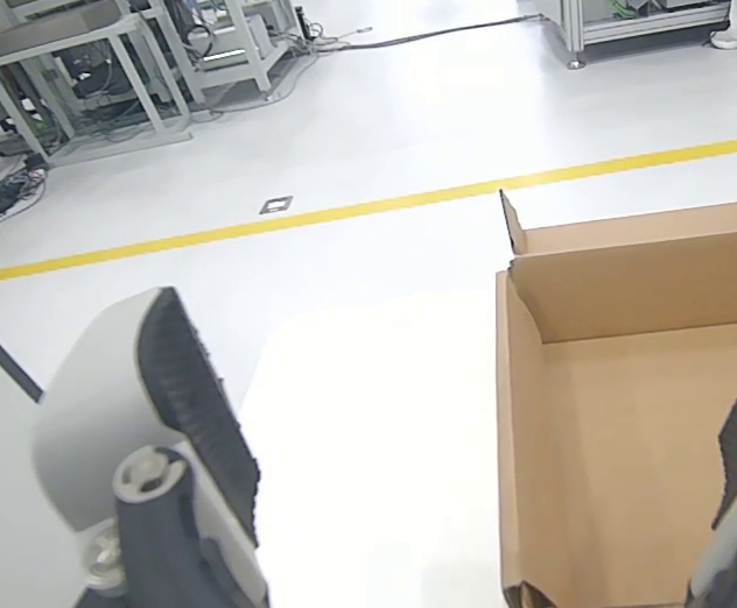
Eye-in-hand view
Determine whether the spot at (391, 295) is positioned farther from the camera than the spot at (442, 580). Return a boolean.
True
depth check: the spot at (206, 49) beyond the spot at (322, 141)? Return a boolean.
True
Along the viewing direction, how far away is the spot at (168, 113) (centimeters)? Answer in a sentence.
The camera depth at the spot at (168, 113) is 381 cm.
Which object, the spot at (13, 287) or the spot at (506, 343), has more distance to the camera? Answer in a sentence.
Between the spot at (506, 343) and the spot at (13, 287), the one that lies farther from the camera is the spot at (13, 287).
